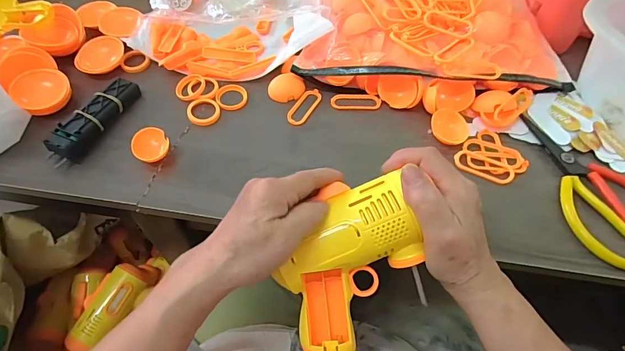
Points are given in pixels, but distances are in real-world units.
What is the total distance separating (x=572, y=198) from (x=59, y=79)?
1.727ft

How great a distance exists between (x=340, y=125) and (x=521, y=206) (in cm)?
18.8

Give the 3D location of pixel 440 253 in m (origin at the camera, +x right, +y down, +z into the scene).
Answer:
(0.088, 0.055, 0.266)

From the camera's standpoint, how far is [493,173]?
37.4cm

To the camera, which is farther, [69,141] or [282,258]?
[69,141]

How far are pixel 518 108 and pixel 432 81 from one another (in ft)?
0.304

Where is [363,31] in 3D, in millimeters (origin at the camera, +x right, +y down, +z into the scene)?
(57, -165, 429)

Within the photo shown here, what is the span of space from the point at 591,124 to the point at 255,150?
1.127 feet

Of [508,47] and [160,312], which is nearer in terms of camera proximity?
[160,312]

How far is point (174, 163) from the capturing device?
36.1 centimetres

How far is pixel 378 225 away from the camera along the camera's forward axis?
27.4 centimetres

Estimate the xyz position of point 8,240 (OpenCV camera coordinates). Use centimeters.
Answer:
(-41.6, 9.0, 47.0)

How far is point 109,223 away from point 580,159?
2.072ft

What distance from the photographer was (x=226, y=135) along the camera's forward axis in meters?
0.386

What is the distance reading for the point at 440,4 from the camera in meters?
0.445

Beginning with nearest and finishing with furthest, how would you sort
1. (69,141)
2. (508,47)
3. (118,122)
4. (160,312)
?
(160,312) < (69,141) < (118,122) < (508,47)

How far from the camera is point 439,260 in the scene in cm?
26.9

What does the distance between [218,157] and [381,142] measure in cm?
17.0

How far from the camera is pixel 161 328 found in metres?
0.228

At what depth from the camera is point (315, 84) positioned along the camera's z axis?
425 mm

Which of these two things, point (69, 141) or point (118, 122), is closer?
point (69, 141)

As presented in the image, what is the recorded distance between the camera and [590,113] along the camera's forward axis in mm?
412

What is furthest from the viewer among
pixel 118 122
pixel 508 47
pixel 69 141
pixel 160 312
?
pixel 508 47
